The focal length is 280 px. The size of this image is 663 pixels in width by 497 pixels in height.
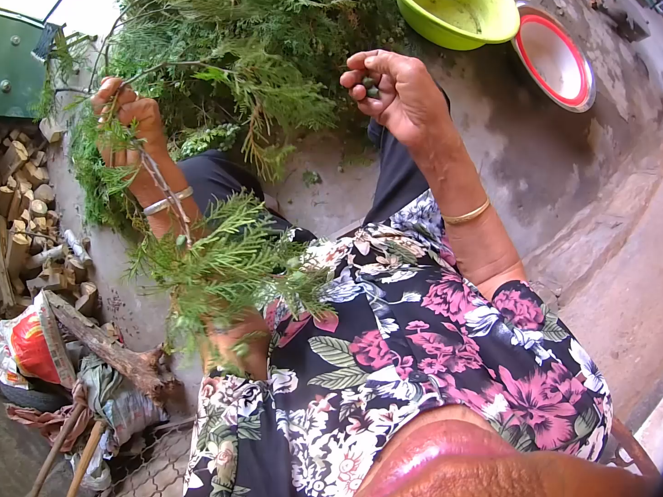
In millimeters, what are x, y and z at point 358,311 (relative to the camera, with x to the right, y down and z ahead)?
(26, 60, 262)

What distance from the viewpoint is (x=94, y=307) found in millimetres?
983

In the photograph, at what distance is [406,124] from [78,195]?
147.4 cm

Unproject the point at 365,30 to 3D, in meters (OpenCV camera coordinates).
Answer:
(0.129, -0.686, 0.690)

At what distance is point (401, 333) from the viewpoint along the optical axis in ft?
0.732

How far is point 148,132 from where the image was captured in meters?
0.201

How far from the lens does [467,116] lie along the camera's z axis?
780 mm

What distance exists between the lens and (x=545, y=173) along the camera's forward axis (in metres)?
0.771

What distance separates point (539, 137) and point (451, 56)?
42.5 centimetres

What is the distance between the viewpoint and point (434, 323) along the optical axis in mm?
225

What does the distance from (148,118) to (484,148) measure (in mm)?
926

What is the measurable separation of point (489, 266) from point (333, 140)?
26.09 inches

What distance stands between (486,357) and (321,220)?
70.7cm

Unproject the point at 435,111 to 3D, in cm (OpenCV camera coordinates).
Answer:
(9.5, -11.9, 21.6)

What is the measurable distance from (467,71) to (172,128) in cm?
99.7

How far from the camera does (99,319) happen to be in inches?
39.62

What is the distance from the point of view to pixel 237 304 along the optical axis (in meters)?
0.194

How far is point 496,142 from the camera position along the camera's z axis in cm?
78.9
